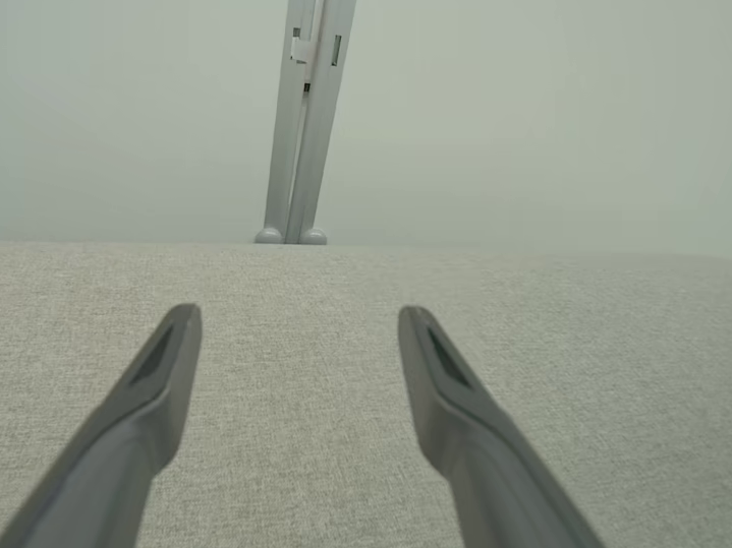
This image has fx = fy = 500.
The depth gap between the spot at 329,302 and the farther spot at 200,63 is 241 millimetres.
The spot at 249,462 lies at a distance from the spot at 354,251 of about 243 millimetres.
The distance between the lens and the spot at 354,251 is 426 millimetres.
